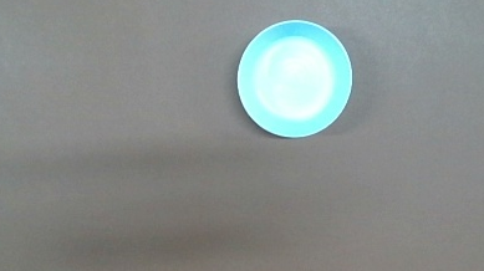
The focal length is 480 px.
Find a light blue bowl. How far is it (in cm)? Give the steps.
Pixel: (295, 67)
Edges: (294, 20), (294, 137)
Apparent size = 137 - 20 = 117 px
Physical size ≈ 12.2 cm
Depth = focal length × physical size / apparent size = 480 × 12.2 / 117 = 50.1 cm
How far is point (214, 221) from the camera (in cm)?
59.4
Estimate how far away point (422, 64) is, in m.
0.533
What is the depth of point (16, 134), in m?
0.578
